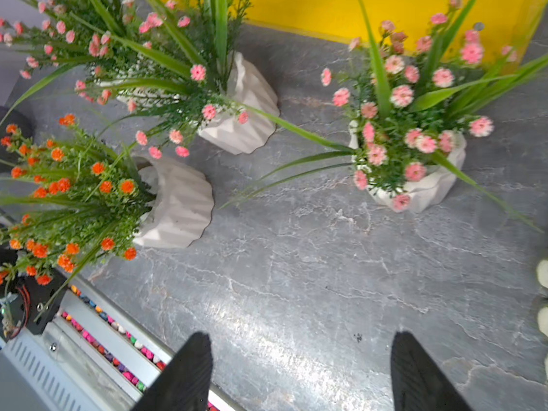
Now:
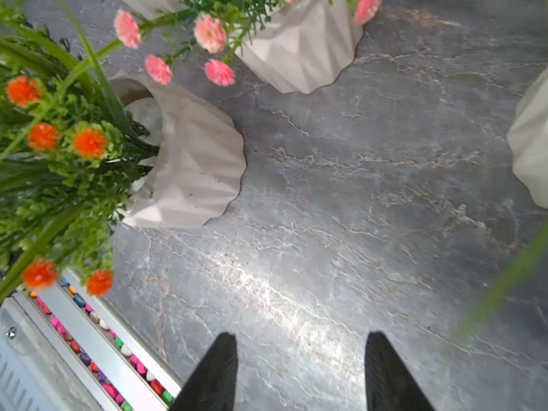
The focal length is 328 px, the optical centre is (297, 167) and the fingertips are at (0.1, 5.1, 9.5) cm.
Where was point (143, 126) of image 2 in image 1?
[147, 183]
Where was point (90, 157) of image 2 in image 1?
[125, 193]
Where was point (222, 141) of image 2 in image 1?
[196, 188]
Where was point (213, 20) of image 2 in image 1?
[176, 131]
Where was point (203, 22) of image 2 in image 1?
[172, 132]
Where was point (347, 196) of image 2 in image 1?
[276, 213]
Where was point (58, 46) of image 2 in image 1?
[109, 151]
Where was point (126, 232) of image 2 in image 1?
[136, 259]
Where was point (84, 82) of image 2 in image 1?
[120, 162]
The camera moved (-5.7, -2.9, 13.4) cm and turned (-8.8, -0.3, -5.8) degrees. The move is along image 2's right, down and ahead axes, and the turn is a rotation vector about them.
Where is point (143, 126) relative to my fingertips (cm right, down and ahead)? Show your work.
Same point in image 1: (147, 183)
Lens distortion: small
With the camera's turn undone = (147, 183) rotated by (8.8, 0.3, 5.8) degrees = (150, 117)
Parallax in y = 117 - 126 = -9 px, too small to triangulate
Depth ≈ 20.8 cm
Right of the camera ≈ -9.8 cm
Down from the camera ≈ -2.4 cm
Offset = (right, down, depth) - fingertips = (-9.8, -2.4, 20.8) - (0.1, 5.1, 9.5) = (-9.9, -7.5, 11.3) cm
Between the fingers? no
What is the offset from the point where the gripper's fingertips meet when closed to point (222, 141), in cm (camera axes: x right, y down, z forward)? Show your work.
Same point in image 1: (196, 188)
Lens distortion: small
With the camera's turn undone = (196, 188) rotated by (8.8, 0.3, 5.8) degrees = (198, 127)
Parallax in x = 198 - 222 = -24 px
Pixels from centre = 198 - 297 = -99 px
Depth = (focal length * move right - pixels from centre * move ahead) / parallax = (328 * (-5.7) - (-99) * 13.4) / (-24) = (-1869.6 - (-1326.6)) / (-24) = -543 / (-24) = 22.6 cm
Right of the camera ≈ -5.2 cm
Down from the camera ≈ -1.6 cm
Offset = (right, down, depth) - fingertips = (-5.2, -1.6, 22.6) - (0.1, 5.1, 9.5) = (-5.3, -6.7, 13.1) cm
Between the fingers? no
